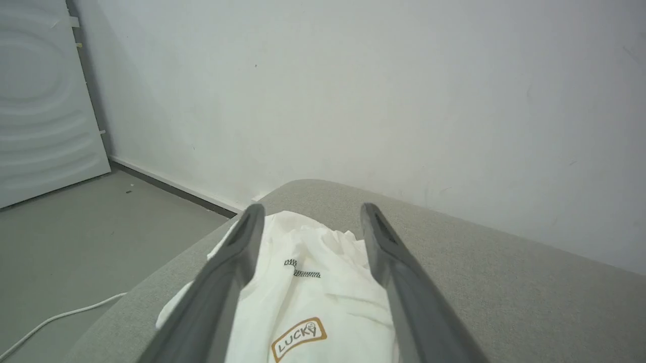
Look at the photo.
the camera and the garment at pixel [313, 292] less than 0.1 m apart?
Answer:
No.
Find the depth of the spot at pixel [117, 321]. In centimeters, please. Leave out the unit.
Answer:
21.7
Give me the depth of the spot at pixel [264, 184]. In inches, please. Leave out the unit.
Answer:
32.9
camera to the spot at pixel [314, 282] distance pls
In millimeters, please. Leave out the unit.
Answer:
209
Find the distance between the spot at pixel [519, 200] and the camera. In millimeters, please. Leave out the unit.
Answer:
517
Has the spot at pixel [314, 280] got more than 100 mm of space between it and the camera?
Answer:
Yes.
